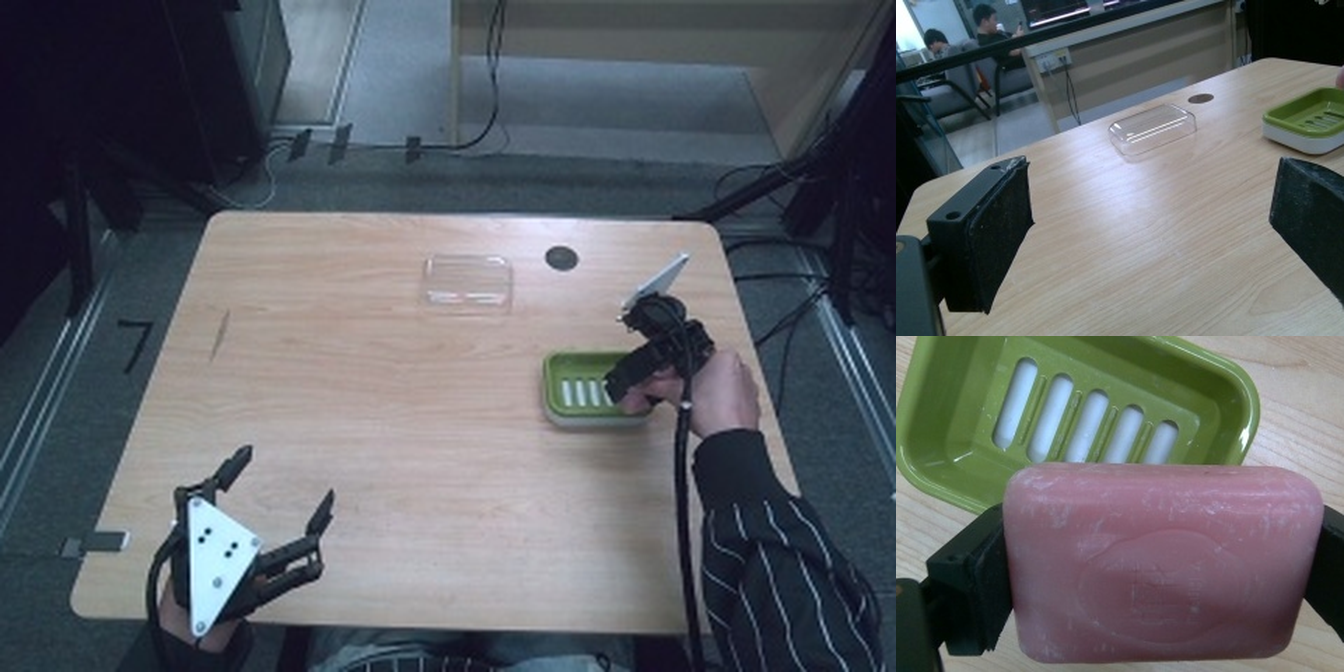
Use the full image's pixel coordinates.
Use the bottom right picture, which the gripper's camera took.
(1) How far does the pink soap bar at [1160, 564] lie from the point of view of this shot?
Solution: ~3 in
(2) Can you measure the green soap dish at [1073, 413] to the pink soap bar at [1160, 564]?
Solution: ~4 in
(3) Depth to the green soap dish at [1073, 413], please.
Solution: ~5 in
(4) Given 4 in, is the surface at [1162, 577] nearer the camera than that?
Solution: Yes
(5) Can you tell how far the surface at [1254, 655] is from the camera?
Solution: ~3 in
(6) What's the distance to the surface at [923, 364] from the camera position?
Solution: ~4 in
